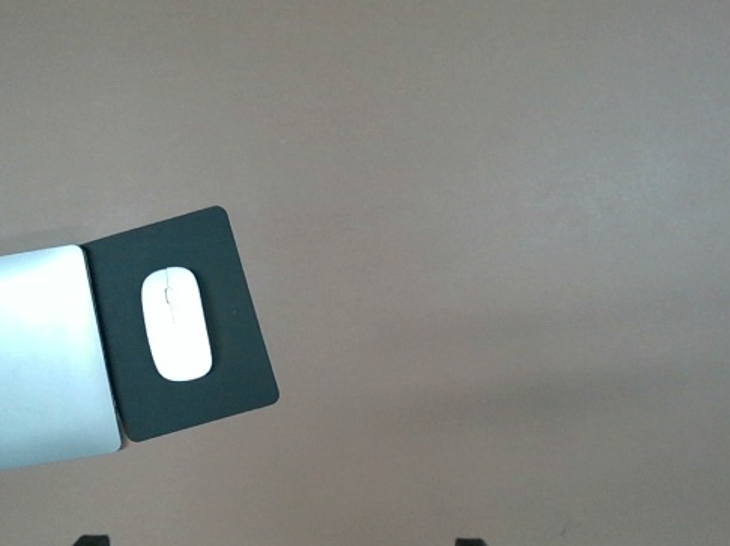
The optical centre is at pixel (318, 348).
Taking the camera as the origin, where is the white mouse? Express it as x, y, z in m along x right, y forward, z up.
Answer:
(-0.141, 0.572, 0.025)
